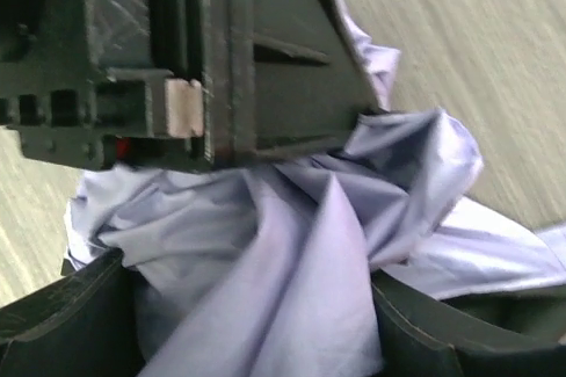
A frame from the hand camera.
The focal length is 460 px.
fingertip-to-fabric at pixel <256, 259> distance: 1.9 in
